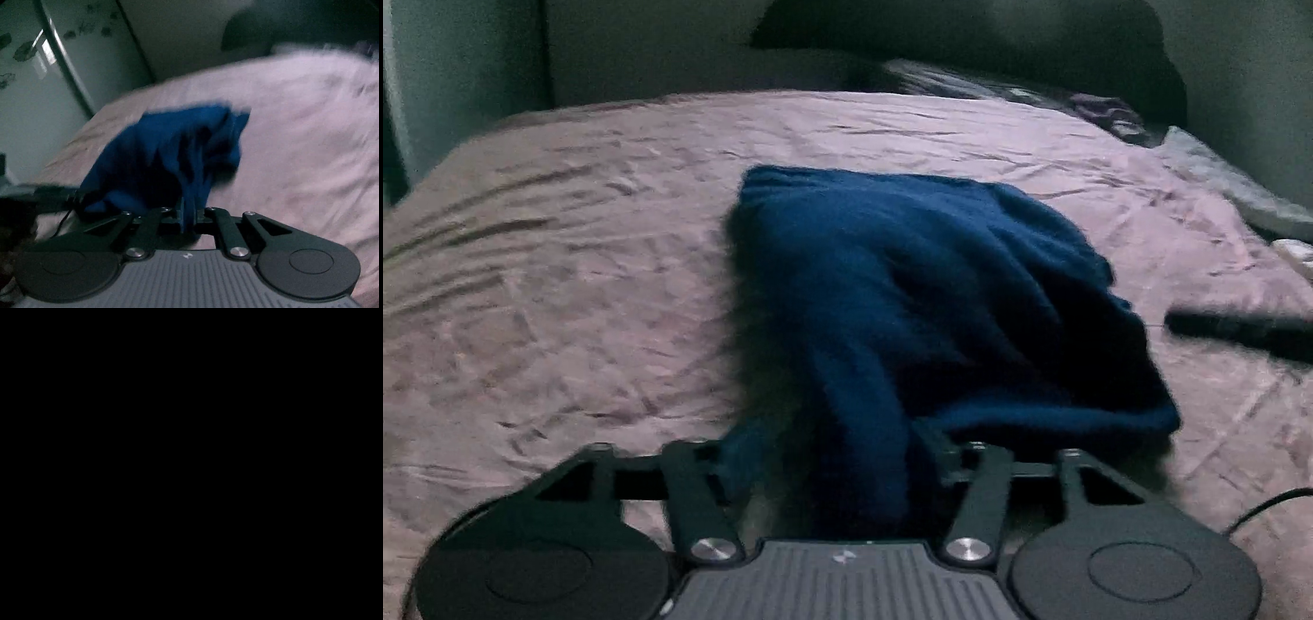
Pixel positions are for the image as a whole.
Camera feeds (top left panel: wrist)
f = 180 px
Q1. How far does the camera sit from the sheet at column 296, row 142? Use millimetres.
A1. Estimated at 215 mm.

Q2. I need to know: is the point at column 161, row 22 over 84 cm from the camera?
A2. yes

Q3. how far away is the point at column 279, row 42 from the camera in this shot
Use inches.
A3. Roughly 42.5 in.

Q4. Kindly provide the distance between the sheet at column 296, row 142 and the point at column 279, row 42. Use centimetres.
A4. Roughly 140.7 cm in a straight line.

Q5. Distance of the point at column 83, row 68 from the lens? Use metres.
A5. Estimated at 1.004 m.

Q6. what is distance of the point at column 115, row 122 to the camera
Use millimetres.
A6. The depth is 556 mm.

